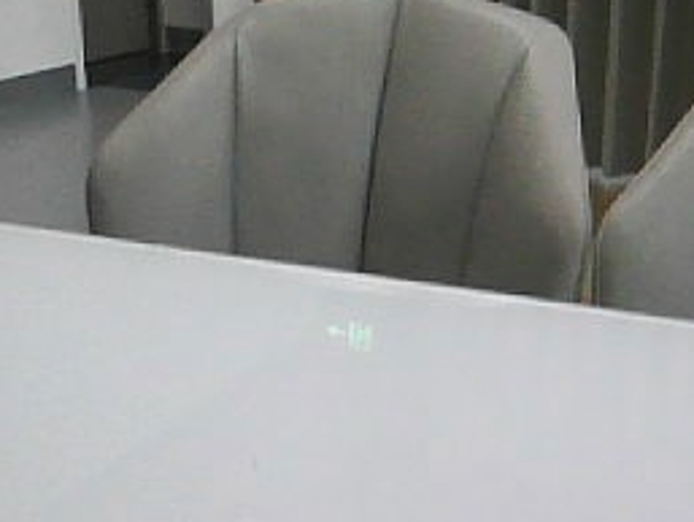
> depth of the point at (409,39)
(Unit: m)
1.287 meters or so.
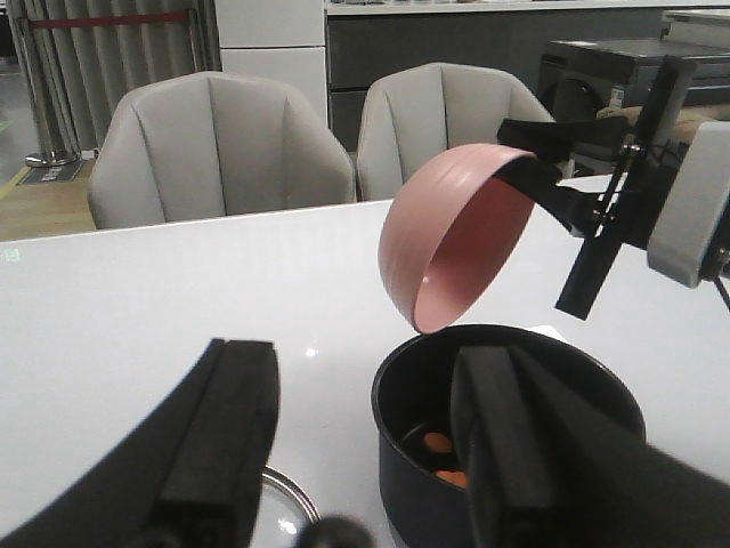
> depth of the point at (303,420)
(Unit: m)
0.470 meters or so.
